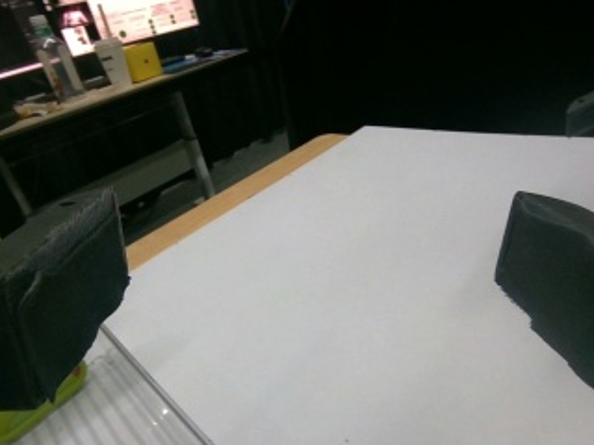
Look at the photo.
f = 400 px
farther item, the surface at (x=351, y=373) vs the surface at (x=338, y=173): the surface at (x=338, y=173)
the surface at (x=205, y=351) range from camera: 12 in
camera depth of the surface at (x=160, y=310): 15 in
